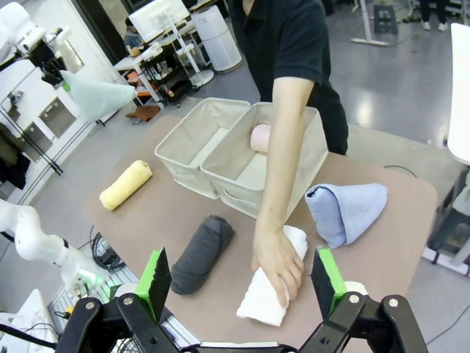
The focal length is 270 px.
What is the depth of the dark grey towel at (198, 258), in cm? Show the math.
Physical size ≈ 20.9 cm
Edges: (176, 293), (224, 220)
Apparent size = √((224 − 176)² + (293 − 220)²) = 87 px
Distance from the camera = focal length × physical size / apparent size = 270 × 20.9 / 87 = 64.9 cm
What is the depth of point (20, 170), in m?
3.029
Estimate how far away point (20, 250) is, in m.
0.641
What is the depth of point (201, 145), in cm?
94.6
